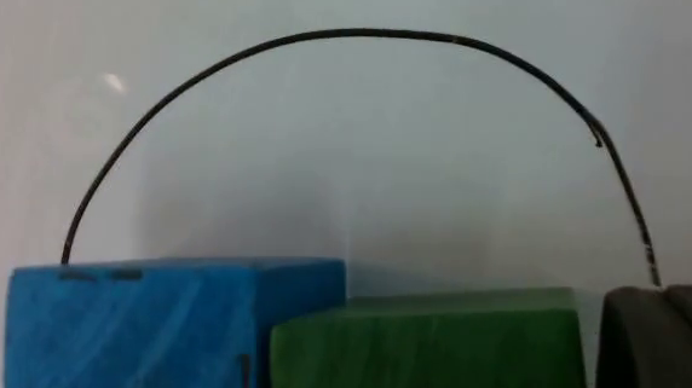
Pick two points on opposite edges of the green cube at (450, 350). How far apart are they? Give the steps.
True size ~ 4.8 cm
Opposite edges: (271, 350), (581, 350)
Apparent size = 581 - 271 = 310 px
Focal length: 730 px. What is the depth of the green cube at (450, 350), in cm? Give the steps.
Distance from the camera = focal length * true size / apparent size = 730 * 4.8 / 310 = 11.3 cm
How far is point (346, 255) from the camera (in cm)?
17.1
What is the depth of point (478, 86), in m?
0.169
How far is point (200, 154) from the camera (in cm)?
18.5
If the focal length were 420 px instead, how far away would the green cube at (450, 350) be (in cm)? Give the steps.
Distance from the camera = focal length * true size / apparent size = 420 * 4.8 / 310 = 6.5 cm
